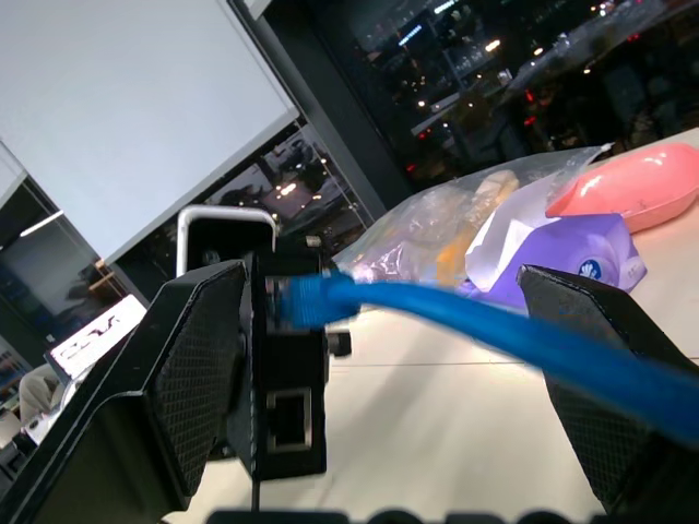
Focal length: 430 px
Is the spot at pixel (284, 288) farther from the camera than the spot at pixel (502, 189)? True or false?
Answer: False.
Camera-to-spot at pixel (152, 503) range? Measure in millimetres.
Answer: Approx. 66 millimeters.
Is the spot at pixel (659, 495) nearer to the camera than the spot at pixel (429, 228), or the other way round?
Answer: The spot at pixel (659, 495).
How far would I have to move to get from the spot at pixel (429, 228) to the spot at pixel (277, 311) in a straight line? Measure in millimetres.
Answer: Approx. 476 millimeters.
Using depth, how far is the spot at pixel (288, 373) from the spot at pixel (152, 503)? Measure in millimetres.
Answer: Approx. 53 millimeters.
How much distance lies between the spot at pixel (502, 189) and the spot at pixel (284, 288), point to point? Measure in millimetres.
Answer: Approx. 492 millimeters.
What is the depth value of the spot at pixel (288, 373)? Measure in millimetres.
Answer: Approx. 117 millimeters.
